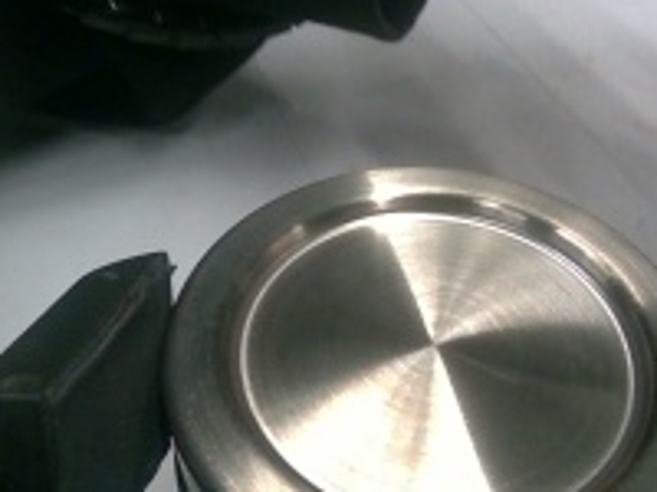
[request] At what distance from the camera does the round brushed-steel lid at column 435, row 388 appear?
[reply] Approx. 82 millimeters
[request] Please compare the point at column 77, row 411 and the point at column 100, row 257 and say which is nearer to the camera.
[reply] The point at column 77, row 411
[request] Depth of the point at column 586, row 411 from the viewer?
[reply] Approx. 80 millimeters
